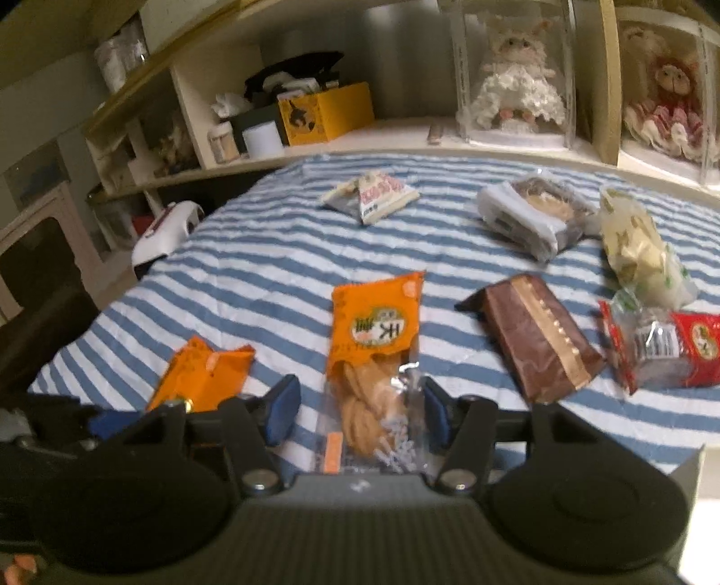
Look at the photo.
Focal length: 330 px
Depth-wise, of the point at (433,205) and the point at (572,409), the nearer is the point at (572,409).
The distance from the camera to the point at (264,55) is 62.0 centimeters.
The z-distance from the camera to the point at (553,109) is 30.0 centimeters.
